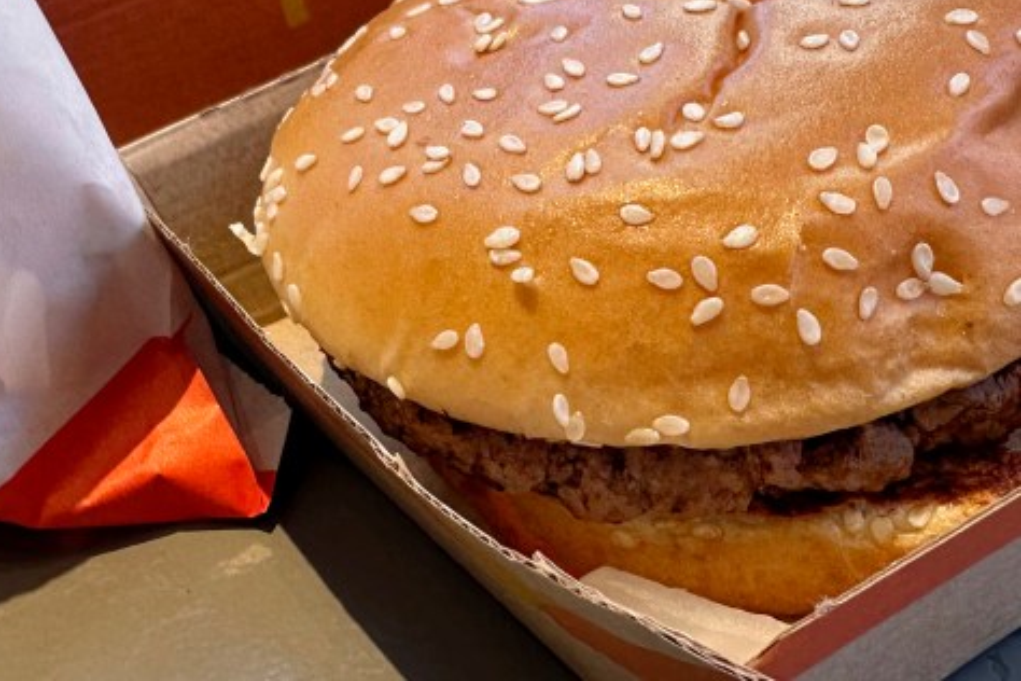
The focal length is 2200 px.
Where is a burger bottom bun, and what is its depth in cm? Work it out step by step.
Location: (748, 539)
Edges: (507, 544), (1019, 483)
Size in the image = √((1019 - 507)² + (544 - 483)²) = 516 px
Physical size ≈ 7.6 cm
Distance from the camera = focal length × physical size / size in the image = 2200 × 7.6 / 516 = 32.4 cm
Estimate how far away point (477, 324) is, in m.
0.327
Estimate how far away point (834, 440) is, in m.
0.317
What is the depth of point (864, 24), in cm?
33.5
